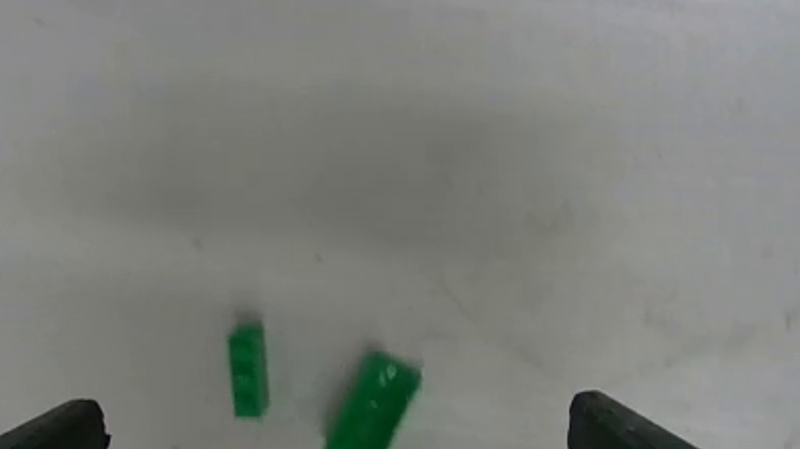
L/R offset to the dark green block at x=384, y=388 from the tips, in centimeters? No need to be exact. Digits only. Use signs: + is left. -1
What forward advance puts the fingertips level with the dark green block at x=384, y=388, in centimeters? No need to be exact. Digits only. 5
